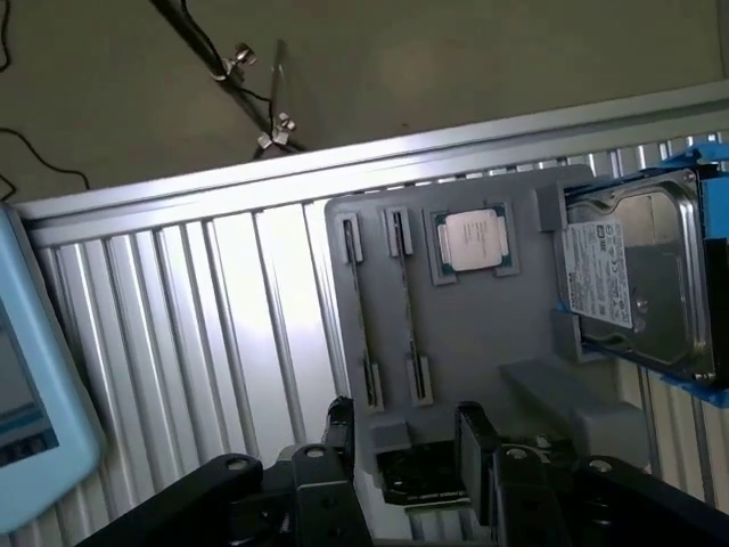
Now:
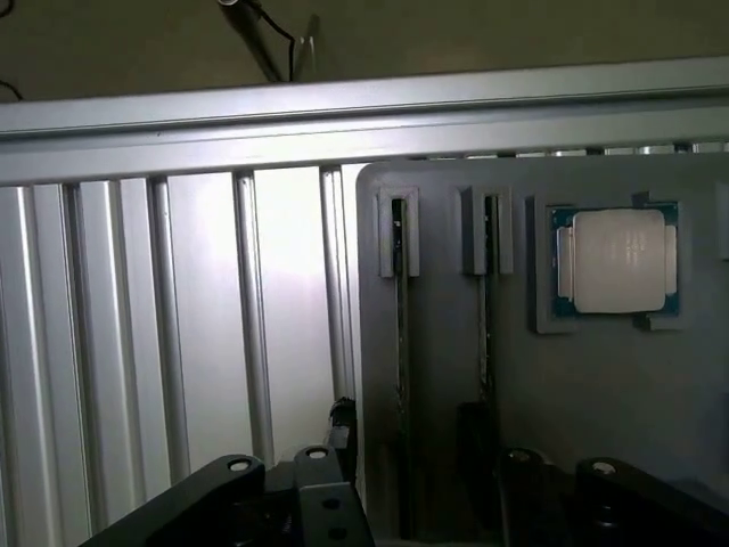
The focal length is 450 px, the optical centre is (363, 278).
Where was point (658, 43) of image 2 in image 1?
[585, 33]
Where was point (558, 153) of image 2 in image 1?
[439, 180]
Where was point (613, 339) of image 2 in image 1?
[480, 284]
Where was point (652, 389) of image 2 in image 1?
[506, 310]
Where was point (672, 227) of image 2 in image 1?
[501, 217]
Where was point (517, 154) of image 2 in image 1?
[416, 183]
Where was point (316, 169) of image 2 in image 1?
[299, 205]
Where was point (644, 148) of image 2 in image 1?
[489, 172]
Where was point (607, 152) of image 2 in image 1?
[467, 176]
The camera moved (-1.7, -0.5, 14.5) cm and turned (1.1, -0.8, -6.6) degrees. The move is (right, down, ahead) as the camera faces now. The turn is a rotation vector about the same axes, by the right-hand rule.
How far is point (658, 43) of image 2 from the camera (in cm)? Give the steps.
Same point in image 1: (585, 33)
Lens distortion: small
Without the rotation = (585, 33) rotated by (-1.1, 0.8, 6.6) degrees = (617, 70)
Disparity in x = 617 - 658 = -41 px
Pixels from centre = 617 - 363 = 254 px
Depth = (focal length × move right - pixels from centre × move ahead) / disparity = (450 × (-1.7) - 254 × 14.5) / (-41) = (-765 - 3683) / (-41) = -4448 / (-41) = 108.5 cm
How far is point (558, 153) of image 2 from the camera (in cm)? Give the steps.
Same point in image 1: (439, 180)
Lens distortion: small
Without the rotation = (439, 180) rotated by (-1.1, 0.8, 6.6) degrees = (455, 198)
Disparity in x = 455 - 558 = -103 px
Pixels from centre = 455 - 363 = 92 px
Depth = (focal length × move right - pixels from centre × move ahead) / disparity = (450 × (-1.7) - 92 × 14.5) / (-103) = (-765 - 1334) / (-103) = -2099 / (-103) = 20.4 cm
